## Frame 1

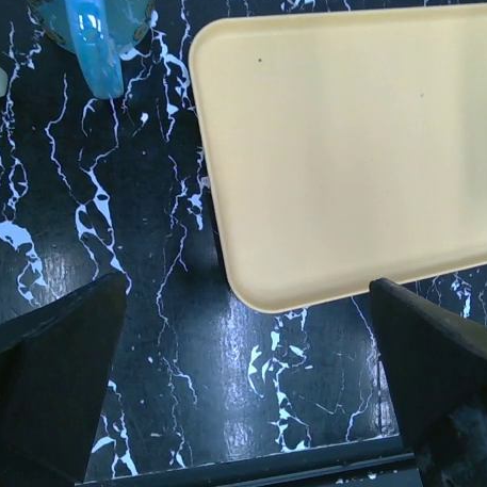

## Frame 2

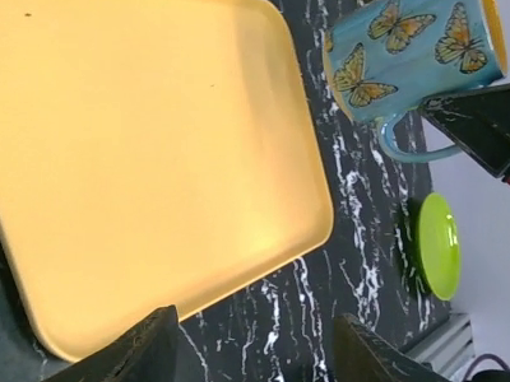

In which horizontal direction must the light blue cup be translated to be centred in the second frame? left
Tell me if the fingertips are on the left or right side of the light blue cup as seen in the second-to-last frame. right
